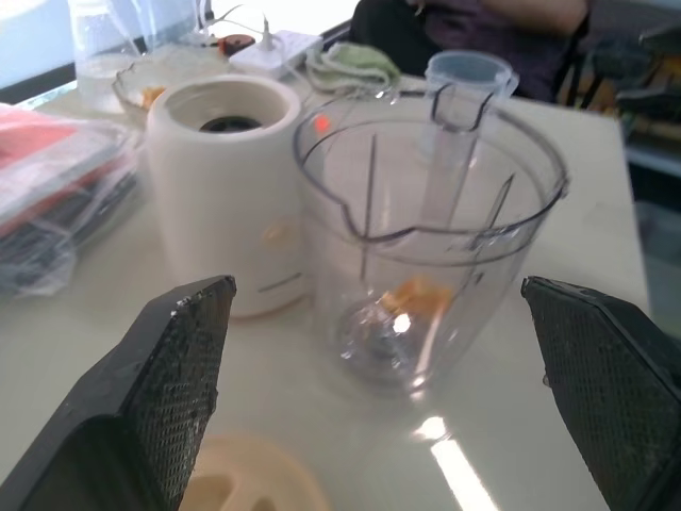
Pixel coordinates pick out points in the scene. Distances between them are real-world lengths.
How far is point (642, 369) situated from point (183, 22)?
2.618ft

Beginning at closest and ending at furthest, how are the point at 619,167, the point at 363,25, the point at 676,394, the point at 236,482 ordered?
the point at 676,394
the point at 236,482
the point at 619,167
the point at 363,25

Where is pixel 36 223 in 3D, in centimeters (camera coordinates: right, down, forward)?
(-24.6, -2.8, 34.2)

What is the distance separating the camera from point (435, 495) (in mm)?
261

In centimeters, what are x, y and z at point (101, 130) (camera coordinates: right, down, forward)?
(-24.2, -13.0, 43.1)

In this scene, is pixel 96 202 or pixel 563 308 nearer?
pixel 563 308

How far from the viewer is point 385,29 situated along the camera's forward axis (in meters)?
0.824

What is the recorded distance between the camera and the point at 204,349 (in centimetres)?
8.2

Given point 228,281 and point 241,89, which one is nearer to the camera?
point 228,281

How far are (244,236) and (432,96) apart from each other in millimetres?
154

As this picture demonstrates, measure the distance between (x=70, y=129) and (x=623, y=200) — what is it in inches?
24.92

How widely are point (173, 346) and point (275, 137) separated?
8.68 inches

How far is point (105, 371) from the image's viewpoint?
6.1cm

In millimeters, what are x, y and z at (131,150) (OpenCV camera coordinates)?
(-211, -109, 431)

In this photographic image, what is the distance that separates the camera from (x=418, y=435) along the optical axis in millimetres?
289

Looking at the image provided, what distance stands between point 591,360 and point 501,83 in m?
0.524

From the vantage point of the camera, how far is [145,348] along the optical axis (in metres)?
0.064

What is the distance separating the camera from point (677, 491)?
0.058 meters

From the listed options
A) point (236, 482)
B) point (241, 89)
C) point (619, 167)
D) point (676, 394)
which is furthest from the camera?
point (619, 167)

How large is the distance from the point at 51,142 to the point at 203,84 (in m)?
0.207

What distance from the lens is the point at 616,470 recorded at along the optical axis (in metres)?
0.069

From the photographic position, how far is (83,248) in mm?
401

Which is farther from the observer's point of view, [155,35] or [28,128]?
[155,35]
